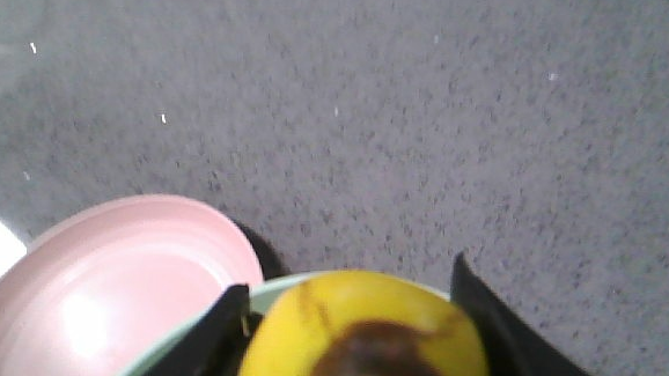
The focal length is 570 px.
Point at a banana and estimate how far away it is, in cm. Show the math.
Pixel: (364, 367)
Edge pixels: (241, 365), (486, 365)
Size in pixels = 486 − 241 = 245 px
Physical size ≈ 3.5 cm
Distance = focal length × physical size / size in pixels = 570 × 3.5 / 245 = 8.1 cm
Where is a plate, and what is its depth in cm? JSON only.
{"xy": [134, 267], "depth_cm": 36.7}
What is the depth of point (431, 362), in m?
0.080
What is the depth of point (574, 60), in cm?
38.7
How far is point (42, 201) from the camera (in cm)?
43.2
